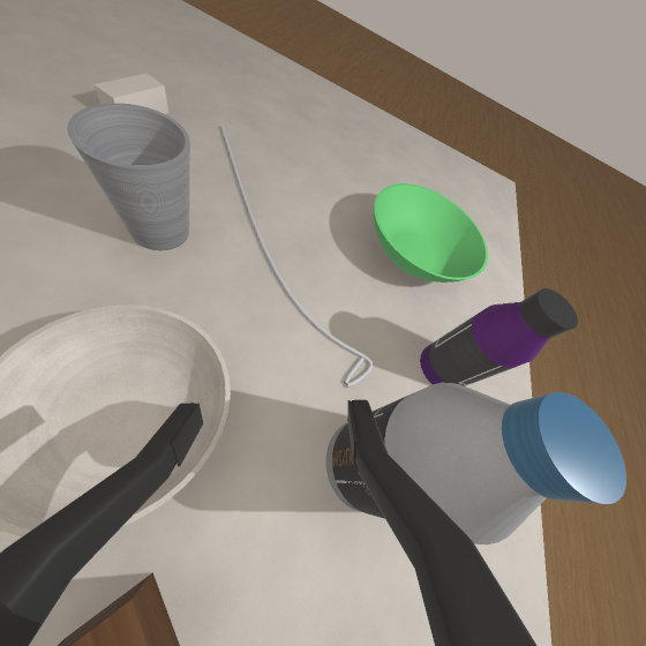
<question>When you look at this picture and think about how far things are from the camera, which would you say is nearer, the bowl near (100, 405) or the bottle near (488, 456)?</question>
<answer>Going with the bottle.</answer>
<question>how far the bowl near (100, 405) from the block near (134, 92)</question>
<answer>Approximately 32.0 cm.</answer>
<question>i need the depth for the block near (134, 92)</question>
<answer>About 29.0 cm.</answer>
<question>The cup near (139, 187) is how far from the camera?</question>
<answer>The camera is 18.2 cm from the cup near (139, 187).</answer>
